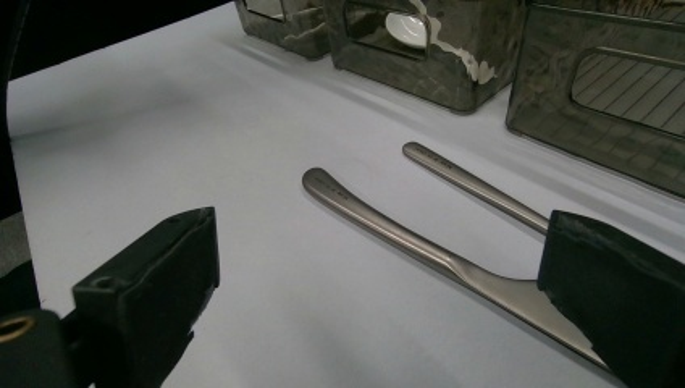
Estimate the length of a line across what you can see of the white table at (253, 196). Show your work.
Real span ≈ 41.4 cm
Edges: (21, 196), (672, 196)
Span in the image = 672 − 21 = 651 px
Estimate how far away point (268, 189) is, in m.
0.222
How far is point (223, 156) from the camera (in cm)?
25.6
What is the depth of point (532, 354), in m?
0.131
